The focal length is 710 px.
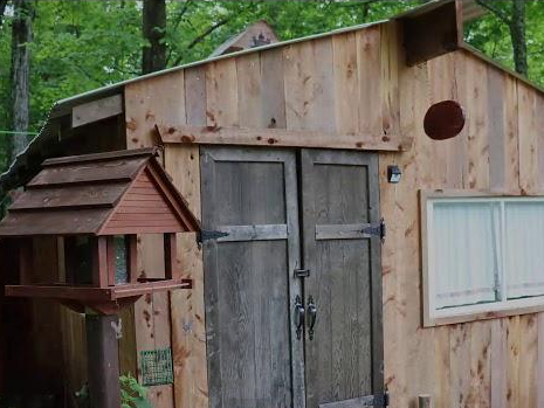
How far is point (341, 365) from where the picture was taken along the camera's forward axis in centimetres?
522

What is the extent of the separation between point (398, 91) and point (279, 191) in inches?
56.4

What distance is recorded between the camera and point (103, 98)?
14.2 feet

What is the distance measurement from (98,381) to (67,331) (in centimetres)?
266

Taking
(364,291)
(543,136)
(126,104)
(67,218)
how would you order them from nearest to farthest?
(67,218) < (126,104) < (364,291) < (543,136)

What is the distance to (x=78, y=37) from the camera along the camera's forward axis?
12492 millimetres

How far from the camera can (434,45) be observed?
5426 millimetres

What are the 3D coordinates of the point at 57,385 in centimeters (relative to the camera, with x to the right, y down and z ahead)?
(-186, 157, 616)

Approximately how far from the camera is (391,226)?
552cm

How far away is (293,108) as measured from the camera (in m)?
5.04

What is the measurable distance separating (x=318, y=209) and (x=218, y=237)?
84 centimetres

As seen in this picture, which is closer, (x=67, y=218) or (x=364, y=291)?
(x=67, y=218)

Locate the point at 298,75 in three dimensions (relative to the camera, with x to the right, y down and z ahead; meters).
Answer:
(0.19, -0.92, 5.09)

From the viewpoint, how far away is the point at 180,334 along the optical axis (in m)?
4.49

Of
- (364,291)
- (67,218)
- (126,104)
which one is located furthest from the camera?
(364,291)

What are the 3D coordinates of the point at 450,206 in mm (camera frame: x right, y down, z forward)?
(1506, 20, 5926)

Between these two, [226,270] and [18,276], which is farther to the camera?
[18,276]

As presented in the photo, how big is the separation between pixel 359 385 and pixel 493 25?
8.80m

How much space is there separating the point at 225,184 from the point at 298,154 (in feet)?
2.09

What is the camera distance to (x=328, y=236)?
514 centimetres

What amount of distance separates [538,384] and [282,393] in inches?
109

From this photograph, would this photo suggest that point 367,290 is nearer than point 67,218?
No

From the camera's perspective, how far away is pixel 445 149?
584cm
